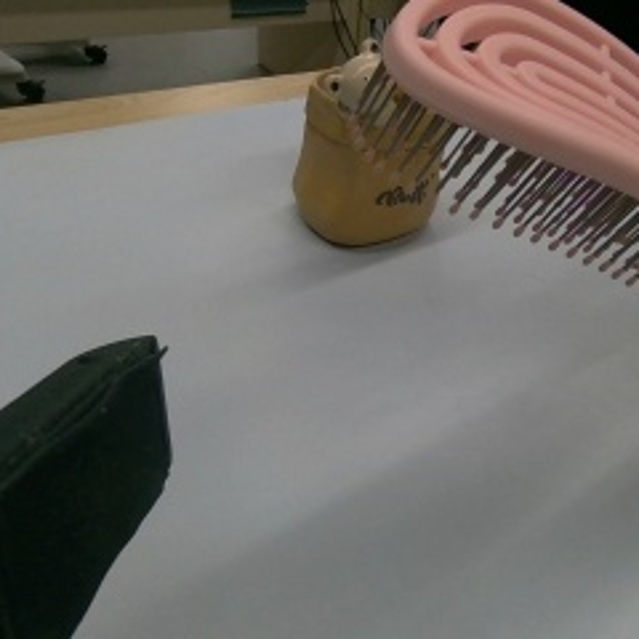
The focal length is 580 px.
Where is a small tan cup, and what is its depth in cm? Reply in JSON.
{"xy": [363, 206], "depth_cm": 30.7}
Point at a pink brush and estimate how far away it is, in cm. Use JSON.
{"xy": [509, 86], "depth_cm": 12.1}
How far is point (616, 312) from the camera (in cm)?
31.7
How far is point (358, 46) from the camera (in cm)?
168.5
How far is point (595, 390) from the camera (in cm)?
27.2
